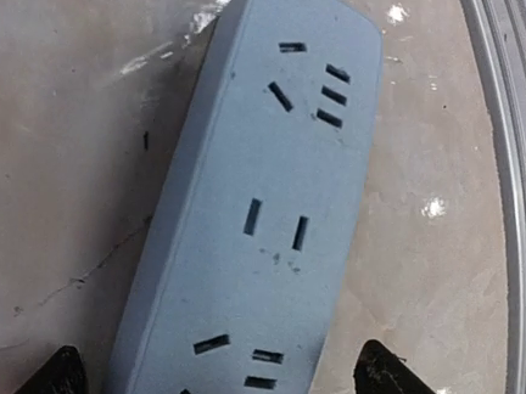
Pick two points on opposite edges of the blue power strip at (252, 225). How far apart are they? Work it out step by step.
Physical size ≈ 4.5 cm
Edges: (160, 196), (347, 255)
Size in the image = sqrt((347 - 160)^2 + (255 - 196)^2) = 196 px
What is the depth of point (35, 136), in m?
0.101
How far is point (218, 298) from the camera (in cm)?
8.1
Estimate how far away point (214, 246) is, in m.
0.082
